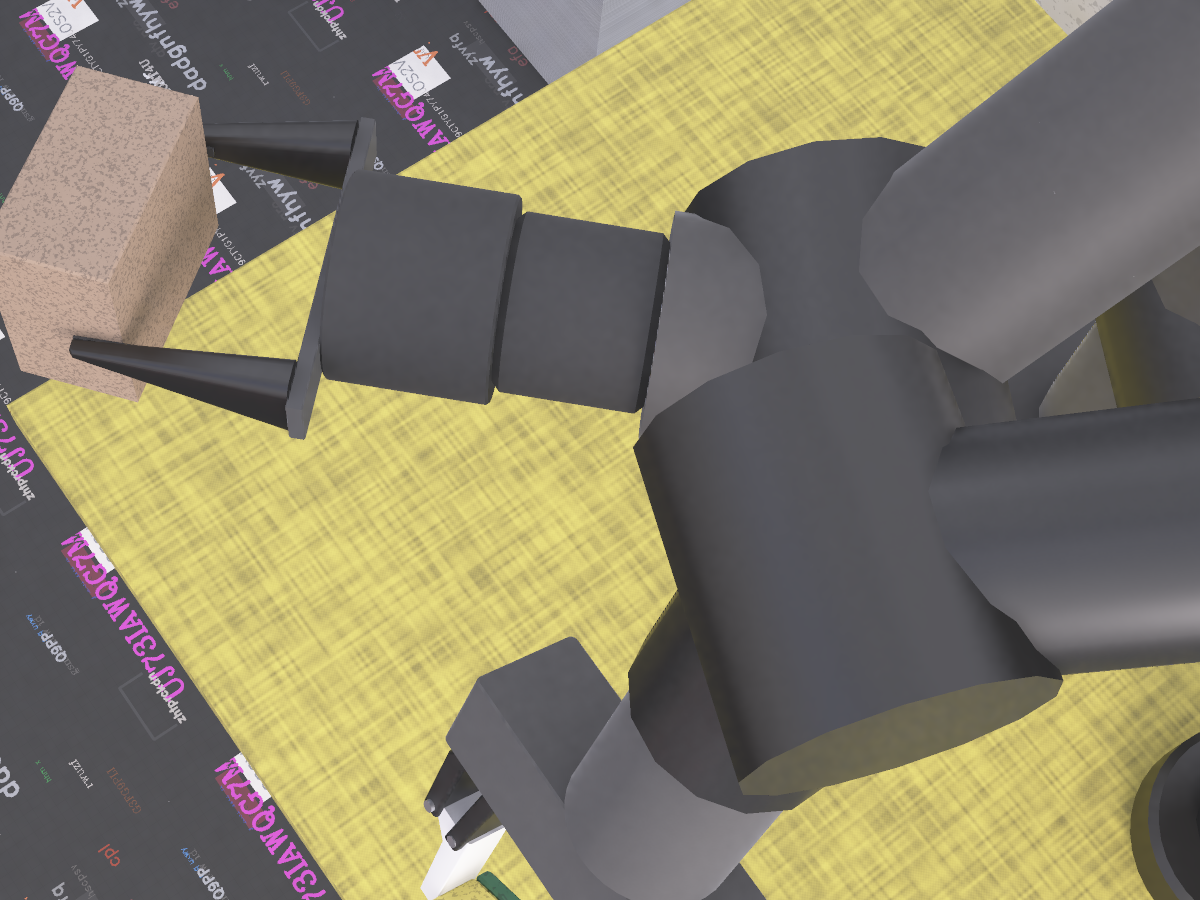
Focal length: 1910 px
[INFO] camera-to-box near (105, 226) distance: 65.3 centimetres.
[INFO] estimated depth of the point at (959, 57): 114.8 centimetres.
[INFO] the point at (867, 497) distance to camera: 45.1 centimetres.
[INFO] the point at (1065, 349) depth (from camera): 103.8 centimetres.
[INFO] nearer the camera, the point at (134, 140) or the point at (1060, 346): The point at (134, 140).
[INFO] depth to the point at (1168, 899): 94.2 centimetres.
[INFO] camera range to the point at (693, 806): 52.5 centimetres.
